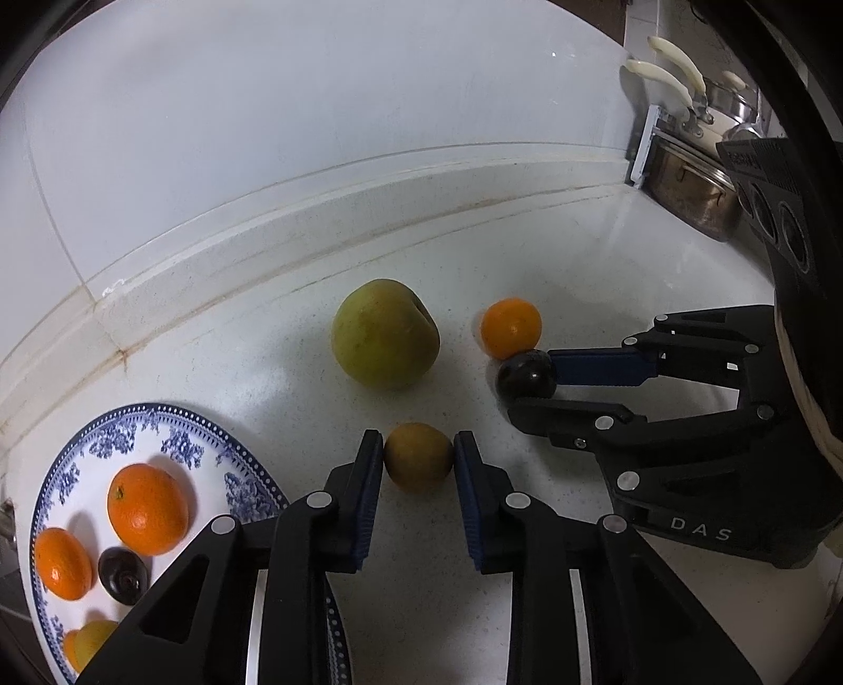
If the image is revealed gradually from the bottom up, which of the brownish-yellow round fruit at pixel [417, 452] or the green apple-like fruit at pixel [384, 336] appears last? The green apple-like fruit
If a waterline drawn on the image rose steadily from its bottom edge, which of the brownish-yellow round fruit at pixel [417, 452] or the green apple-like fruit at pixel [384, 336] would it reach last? The green apple-like fruit
